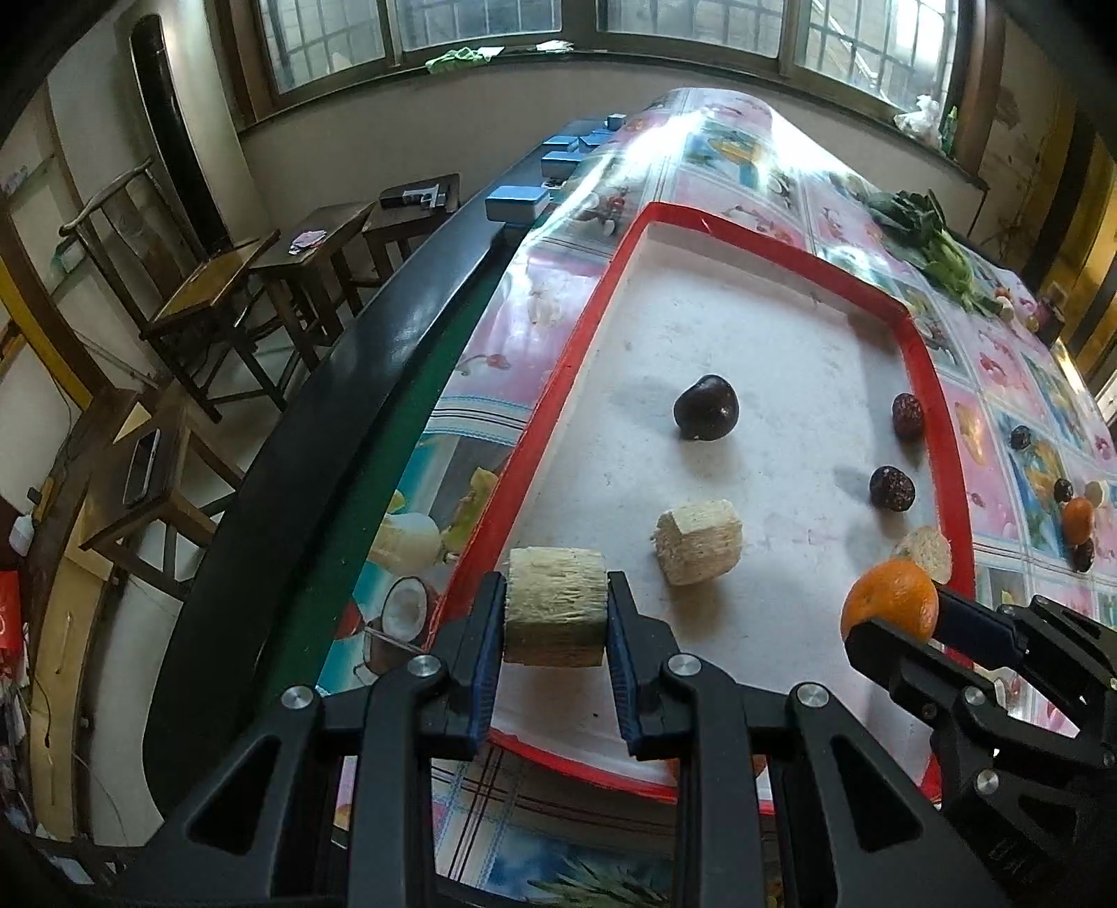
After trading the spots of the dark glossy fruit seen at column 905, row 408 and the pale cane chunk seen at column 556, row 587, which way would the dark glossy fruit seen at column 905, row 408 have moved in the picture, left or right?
left
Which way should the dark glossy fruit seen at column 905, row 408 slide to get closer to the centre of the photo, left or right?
left
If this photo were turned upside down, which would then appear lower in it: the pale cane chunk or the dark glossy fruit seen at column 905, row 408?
the dark glossy fruit
